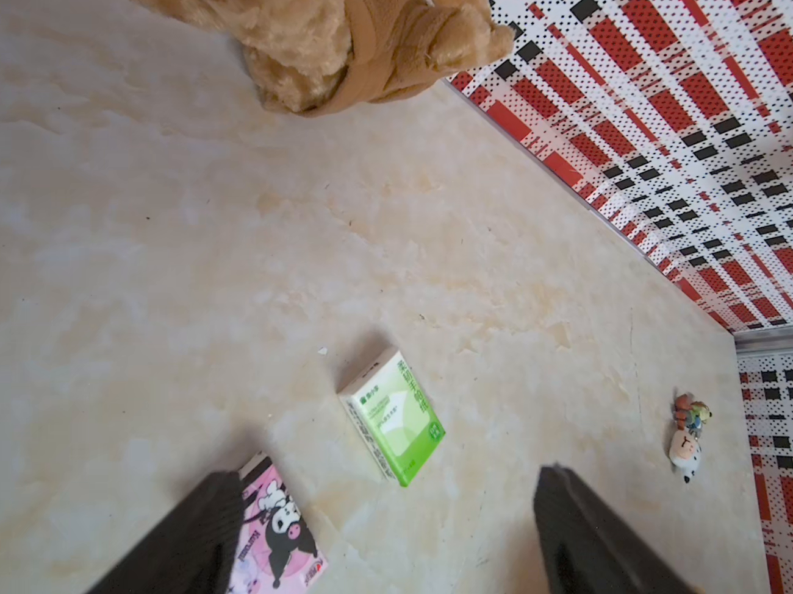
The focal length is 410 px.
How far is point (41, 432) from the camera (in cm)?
20.6
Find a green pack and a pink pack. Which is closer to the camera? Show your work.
Green pack: pixel (393, 412), depth ≈ 29.0 cm
Pink pack: pixel (278, 537), depth ≈ 23.1 cm
Comparison: 23.1 < 29.0
Closer: pink pack
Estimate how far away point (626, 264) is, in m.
0.62
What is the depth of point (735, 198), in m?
0.57
